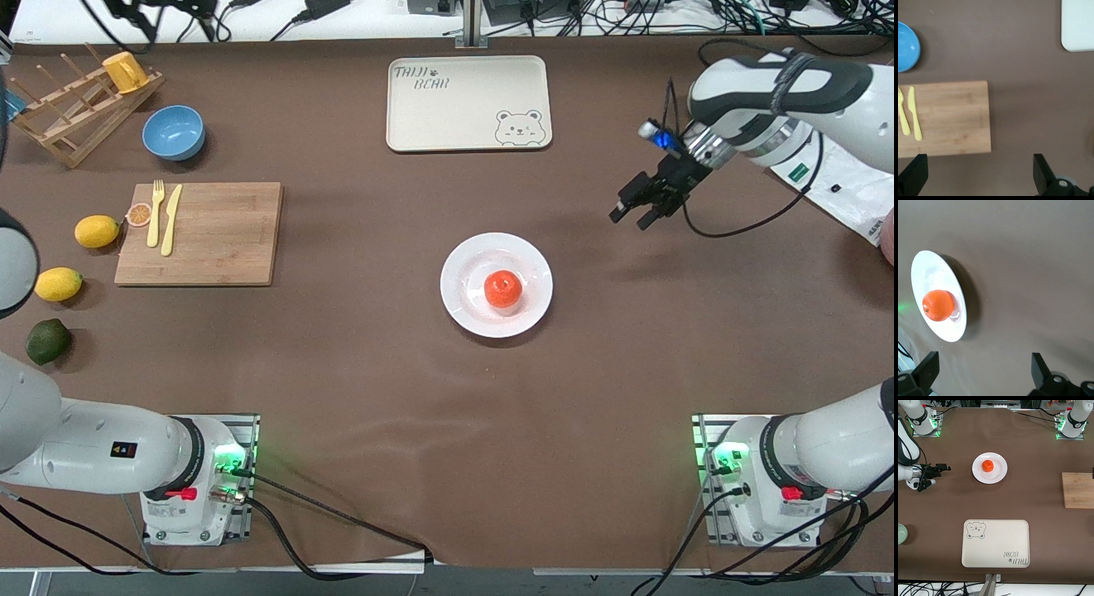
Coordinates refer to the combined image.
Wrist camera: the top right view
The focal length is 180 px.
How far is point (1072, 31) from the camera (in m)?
0.54
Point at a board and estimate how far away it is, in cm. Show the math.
Position in the image: (937, 118)
Edge pixels: (932, 83), (936, 156)
Apparent size = sqrt((936 - 932)^2 + (156 - 83)^2) = 73 px
Physical size ≈ 23.9 cm
Distance from the camera = focal length * physical size / apparent size = 180 * 23.9 / 73 = 58.9 cm
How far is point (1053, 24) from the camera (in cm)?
53.8
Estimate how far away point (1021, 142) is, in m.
0.60
